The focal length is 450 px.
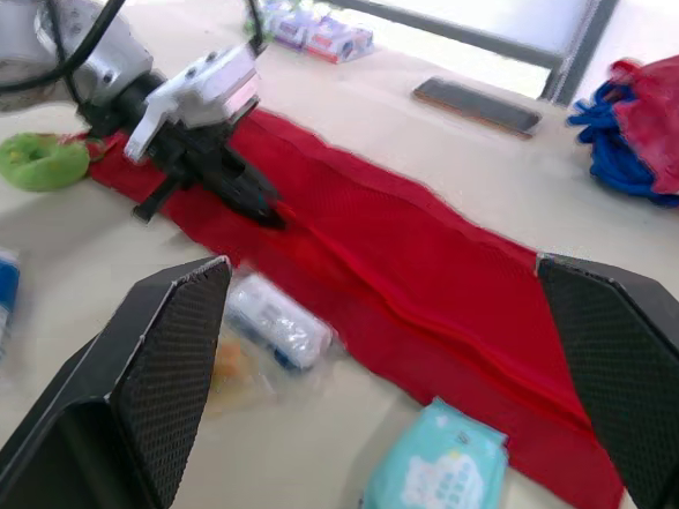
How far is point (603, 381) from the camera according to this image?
0.077 m

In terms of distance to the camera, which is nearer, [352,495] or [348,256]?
[352,495]

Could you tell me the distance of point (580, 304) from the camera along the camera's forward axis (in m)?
0.083

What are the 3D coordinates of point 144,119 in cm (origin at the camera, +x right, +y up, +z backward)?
(-11.5, 8.0, -26.4)

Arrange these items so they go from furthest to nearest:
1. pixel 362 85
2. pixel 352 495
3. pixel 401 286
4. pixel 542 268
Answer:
pixel 362 85 → pixel 401 286 → pixel 352 495 → pixel 542 268

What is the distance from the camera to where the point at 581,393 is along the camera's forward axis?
0.085 metres

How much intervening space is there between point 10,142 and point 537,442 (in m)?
0.409

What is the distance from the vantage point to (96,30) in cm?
24.2

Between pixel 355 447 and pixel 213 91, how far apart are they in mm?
198

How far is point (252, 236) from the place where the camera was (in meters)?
0.315

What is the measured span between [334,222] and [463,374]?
14.0 centimetres

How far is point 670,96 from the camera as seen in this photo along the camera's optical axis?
39.7 cm

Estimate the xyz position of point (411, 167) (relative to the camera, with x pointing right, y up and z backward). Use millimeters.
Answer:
(67, 80, -416)

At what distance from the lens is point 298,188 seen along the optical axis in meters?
0.355

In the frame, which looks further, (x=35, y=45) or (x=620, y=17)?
(x=620, y=17)

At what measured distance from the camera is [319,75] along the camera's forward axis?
574mm

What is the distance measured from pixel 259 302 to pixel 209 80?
0.410 feet

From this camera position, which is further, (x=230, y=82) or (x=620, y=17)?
(x=620, y=17)

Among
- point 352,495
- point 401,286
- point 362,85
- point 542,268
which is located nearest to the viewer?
point 542,268

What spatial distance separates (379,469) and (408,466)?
0.042 feet

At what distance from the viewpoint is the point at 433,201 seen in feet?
1.211

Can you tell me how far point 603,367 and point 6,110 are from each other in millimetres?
345

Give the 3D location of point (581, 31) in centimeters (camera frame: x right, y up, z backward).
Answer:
(36.1, 33.2, -66.4)
